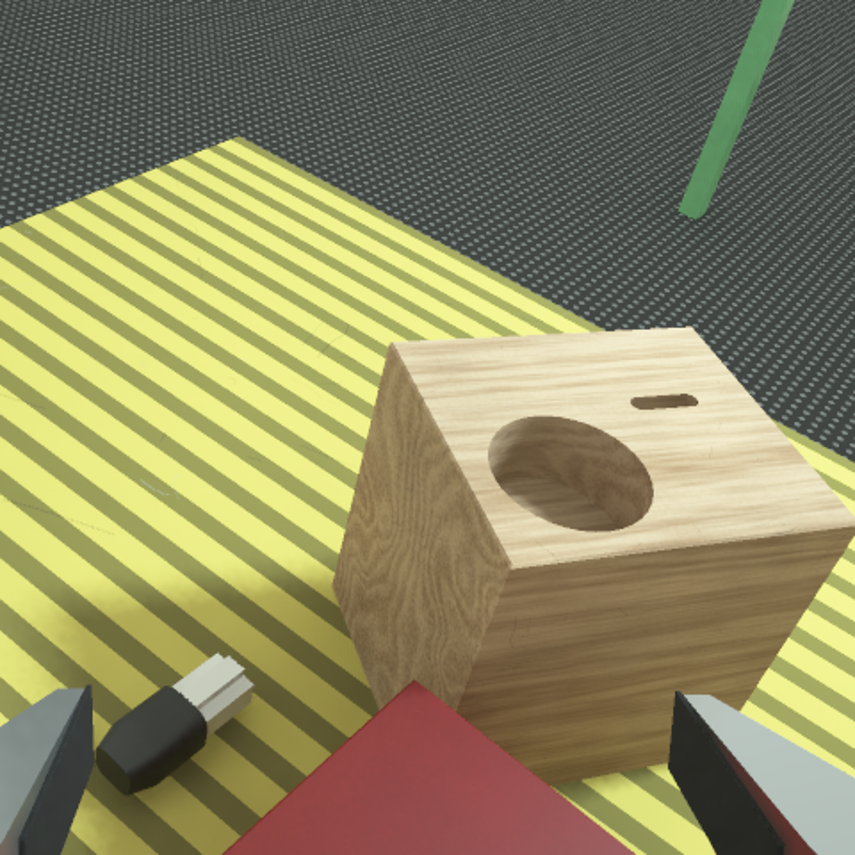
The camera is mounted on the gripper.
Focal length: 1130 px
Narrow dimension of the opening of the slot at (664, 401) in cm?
0.4
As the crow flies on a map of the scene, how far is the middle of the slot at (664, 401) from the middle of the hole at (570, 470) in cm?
3.6
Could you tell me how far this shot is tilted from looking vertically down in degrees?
52
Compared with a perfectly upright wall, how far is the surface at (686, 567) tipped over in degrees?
0
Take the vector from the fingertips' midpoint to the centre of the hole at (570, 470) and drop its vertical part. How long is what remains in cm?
7.7
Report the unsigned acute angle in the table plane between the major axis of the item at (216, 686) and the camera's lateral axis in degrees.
52
